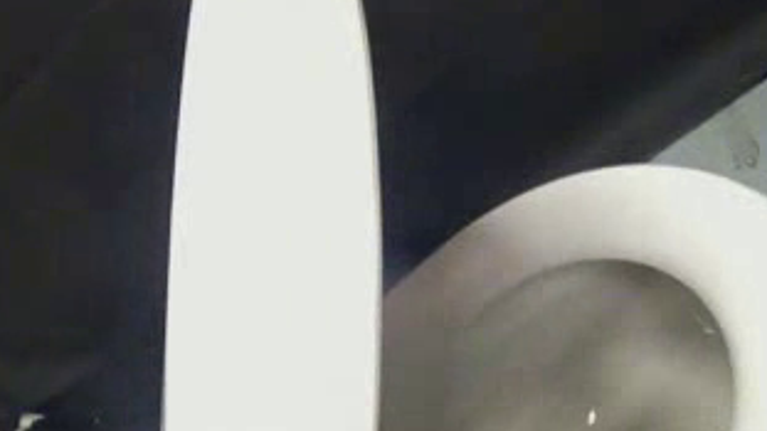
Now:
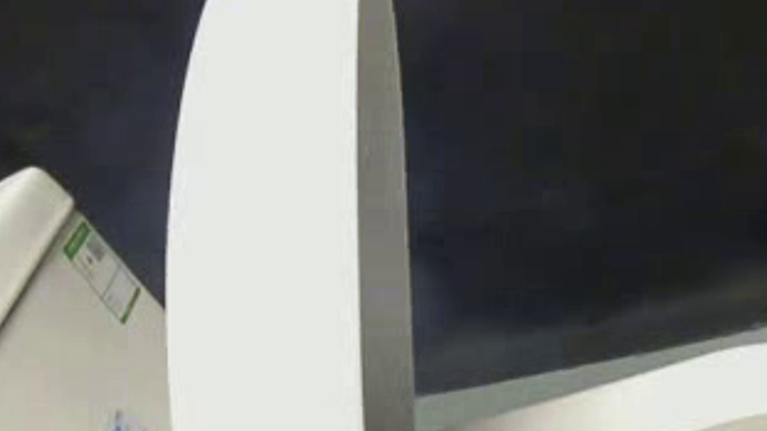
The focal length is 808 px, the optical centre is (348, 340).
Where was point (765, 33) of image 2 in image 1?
out of view
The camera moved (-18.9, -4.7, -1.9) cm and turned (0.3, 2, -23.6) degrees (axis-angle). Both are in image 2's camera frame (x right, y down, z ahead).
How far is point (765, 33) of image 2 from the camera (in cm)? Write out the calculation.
In image 1: out of view, so can't triangulate
Estimated depth ~ 81.4 cm
